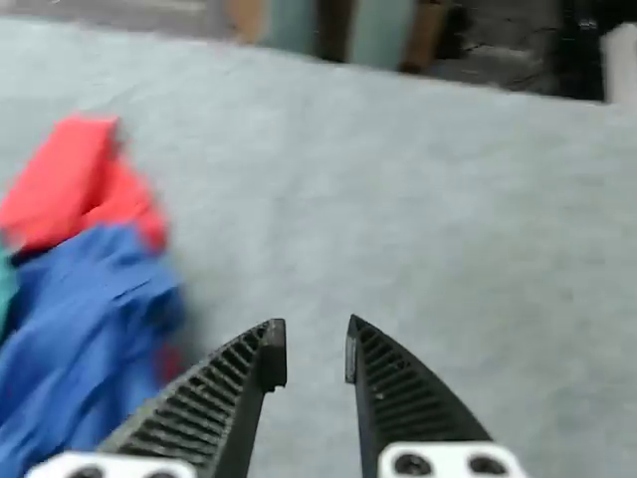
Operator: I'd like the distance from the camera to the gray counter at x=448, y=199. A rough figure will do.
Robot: 31 cm.
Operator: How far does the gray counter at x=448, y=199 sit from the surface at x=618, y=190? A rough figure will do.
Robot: 12 cm.
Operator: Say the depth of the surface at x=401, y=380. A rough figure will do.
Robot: 10 cm.
